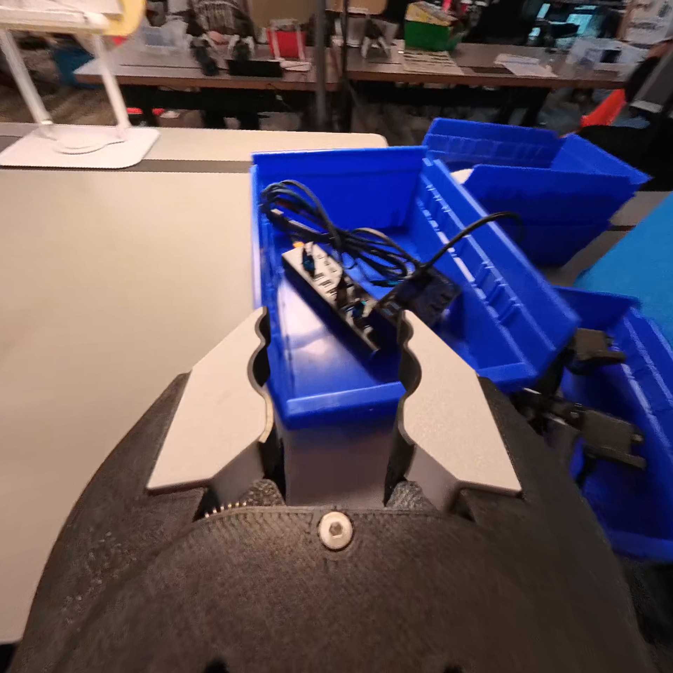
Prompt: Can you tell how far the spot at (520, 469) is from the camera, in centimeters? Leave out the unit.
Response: 6.6

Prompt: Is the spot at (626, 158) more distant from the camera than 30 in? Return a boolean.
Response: true

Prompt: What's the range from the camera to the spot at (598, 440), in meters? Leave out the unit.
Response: 0.249

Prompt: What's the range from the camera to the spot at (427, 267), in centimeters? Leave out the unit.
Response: 27.8

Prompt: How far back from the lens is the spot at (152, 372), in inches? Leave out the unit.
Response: 10.5

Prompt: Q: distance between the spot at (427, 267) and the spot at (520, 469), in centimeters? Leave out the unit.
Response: 23.9

